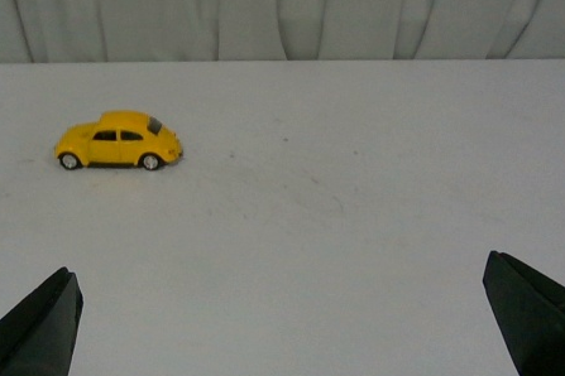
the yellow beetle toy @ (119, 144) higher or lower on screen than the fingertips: higher
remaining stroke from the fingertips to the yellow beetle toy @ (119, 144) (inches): 12.7
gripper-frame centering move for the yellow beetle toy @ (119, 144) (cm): 9.9 to the left, 14.6 down
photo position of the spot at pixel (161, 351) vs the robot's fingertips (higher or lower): lower
